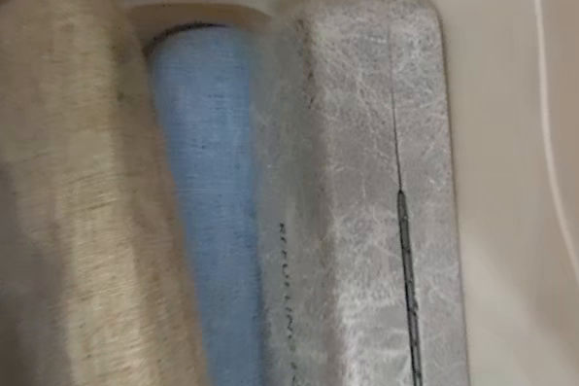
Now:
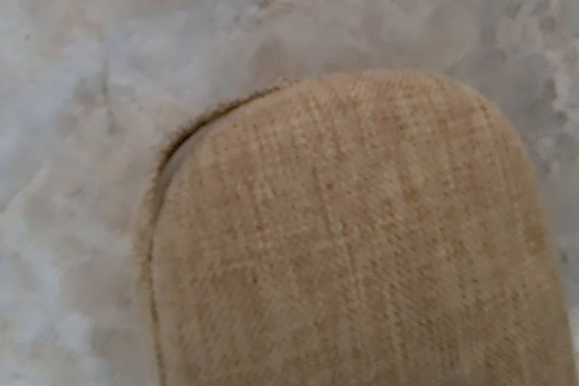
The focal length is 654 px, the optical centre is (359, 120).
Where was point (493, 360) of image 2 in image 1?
moved
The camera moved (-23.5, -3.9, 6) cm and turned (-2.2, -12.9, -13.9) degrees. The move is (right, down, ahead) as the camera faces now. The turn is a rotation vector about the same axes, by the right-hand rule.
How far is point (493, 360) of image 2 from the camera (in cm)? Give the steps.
Match in image 1: it moved, so can't triangulate
Depth: about 9.0 cm
